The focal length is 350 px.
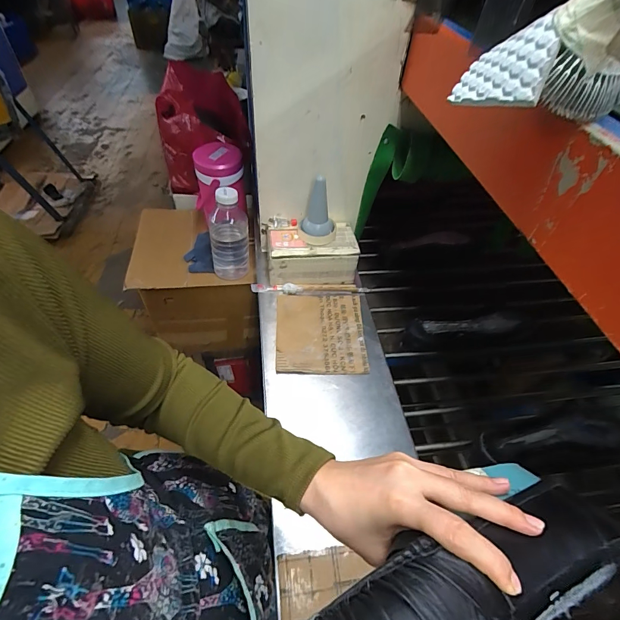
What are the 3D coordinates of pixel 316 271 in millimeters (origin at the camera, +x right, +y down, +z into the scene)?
(15, -87, 780)

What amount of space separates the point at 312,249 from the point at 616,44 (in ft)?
1.864

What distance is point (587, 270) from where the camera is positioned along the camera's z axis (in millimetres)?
282

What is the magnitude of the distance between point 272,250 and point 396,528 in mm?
597

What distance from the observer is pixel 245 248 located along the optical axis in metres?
0.875

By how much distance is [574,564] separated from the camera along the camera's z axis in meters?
0.224

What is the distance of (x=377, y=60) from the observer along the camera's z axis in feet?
1.922

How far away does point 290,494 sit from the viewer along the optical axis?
0.276m

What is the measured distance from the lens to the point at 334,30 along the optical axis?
46.1 cm

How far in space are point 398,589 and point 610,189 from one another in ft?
1.006

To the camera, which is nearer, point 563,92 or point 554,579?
point 554,579

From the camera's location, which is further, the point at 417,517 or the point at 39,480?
the point at 417,517

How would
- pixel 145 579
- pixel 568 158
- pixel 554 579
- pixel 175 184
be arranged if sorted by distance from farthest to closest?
pixel 175 184
pixel 568 158
pixel 554 579
pixel 145 579

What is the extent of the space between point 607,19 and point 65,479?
424mm

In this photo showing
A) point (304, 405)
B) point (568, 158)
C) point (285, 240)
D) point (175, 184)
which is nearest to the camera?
point (568, 158)

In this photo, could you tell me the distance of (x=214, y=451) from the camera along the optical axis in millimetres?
312

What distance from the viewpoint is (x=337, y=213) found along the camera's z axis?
0.818m

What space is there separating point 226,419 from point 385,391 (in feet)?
1.281

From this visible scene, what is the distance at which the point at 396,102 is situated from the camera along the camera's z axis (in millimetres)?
647

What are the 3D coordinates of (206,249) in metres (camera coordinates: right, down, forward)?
(-0.288, -0.169, 0.973)

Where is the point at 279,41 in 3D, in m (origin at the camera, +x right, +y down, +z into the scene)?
(-0.052, -0.452, 0.592)

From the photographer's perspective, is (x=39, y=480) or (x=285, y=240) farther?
(x=285, y=240)

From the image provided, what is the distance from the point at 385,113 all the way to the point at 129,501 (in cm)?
71.0
